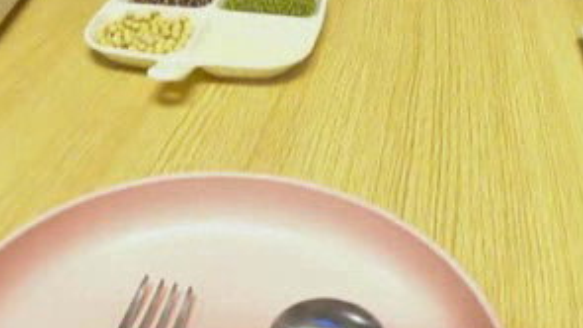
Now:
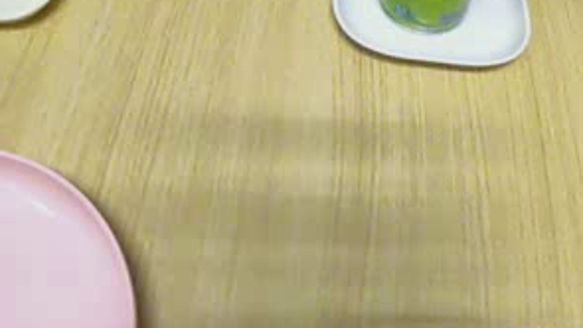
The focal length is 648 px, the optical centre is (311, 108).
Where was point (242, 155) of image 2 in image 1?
[556, 217]
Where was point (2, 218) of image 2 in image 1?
[278, 267]
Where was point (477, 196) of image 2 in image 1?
out of view
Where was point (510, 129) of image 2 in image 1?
out of view
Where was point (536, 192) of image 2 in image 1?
out of view
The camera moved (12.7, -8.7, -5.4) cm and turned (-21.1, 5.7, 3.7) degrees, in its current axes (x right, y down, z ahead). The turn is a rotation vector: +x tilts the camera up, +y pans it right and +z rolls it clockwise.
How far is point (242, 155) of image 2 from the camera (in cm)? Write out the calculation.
Same point in image 1: (556, 217)
Lens distortion: too large to triangulate
Depth ≈ 35.8 cm
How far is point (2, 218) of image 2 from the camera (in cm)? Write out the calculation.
Same point in image 1: (278, 267)
Lens distortion: too large to triangulate
Depth ≈ 31.2 cm
